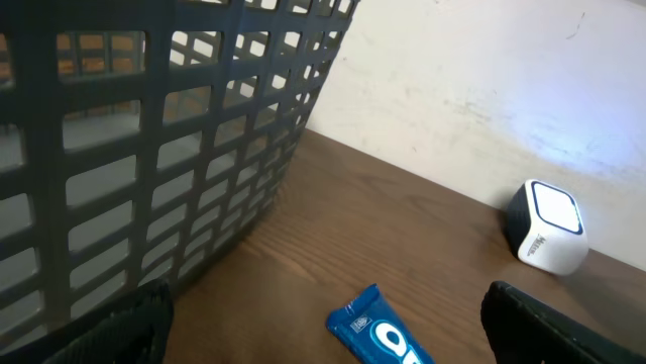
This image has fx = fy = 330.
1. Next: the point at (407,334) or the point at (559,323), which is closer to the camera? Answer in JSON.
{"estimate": "point at (559,323)"}
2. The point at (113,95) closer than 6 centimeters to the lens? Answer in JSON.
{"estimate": false}
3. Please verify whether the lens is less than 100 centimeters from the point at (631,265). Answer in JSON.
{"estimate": true}
